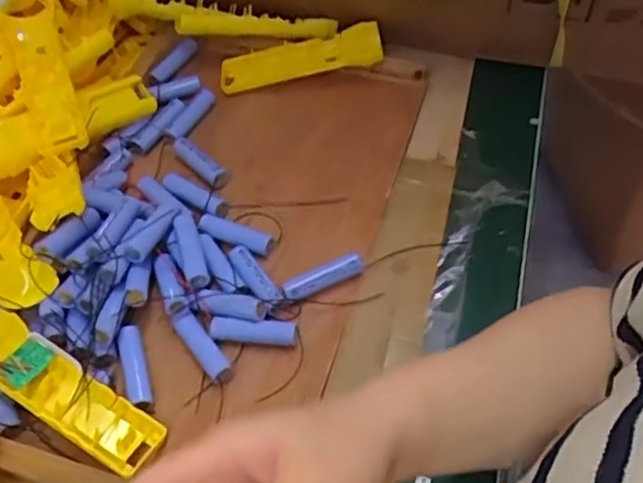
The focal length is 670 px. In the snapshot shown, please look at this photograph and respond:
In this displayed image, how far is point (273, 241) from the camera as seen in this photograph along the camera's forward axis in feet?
1.832

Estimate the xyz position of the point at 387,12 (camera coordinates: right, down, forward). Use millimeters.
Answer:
(64, -223, 656)

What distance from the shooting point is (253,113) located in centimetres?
66.5

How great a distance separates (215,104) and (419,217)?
0.235 m

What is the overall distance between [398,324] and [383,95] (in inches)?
9.59

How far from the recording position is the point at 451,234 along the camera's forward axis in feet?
1.920

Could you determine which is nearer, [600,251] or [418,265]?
[418,265]

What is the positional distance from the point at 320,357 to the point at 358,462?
0.225 meters

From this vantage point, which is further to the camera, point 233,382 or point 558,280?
point 558,280

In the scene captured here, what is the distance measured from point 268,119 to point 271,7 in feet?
0.431

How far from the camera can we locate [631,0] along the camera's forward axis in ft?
1.900

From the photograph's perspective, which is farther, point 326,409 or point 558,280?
point 558,280

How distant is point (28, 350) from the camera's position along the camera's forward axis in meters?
0.486

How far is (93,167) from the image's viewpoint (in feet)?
2.023

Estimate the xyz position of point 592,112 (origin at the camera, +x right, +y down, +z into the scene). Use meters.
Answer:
(0.428, -0.203, 1.062)

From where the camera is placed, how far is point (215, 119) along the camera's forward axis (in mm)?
665

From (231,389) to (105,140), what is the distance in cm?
27.3

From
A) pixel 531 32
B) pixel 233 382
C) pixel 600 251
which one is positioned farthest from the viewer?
pixel 600 251

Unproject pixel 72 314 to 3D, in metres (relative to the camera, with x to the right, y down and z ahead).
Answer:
(-0.194, 0.057, 0.522)

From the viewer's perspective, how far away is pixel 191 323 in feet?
1.694

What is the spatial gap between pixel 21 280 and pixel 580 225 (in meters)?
1.119

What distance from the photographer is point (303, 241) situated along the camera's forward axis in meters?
0.583

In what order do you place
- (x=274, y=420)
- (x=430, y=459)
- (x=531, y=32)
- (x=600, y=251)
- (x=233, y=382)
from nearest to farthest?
(x=274, y=420), (x=430, y=459), (x=233, y=382), (x=531, y=32), (x=600, y=251)
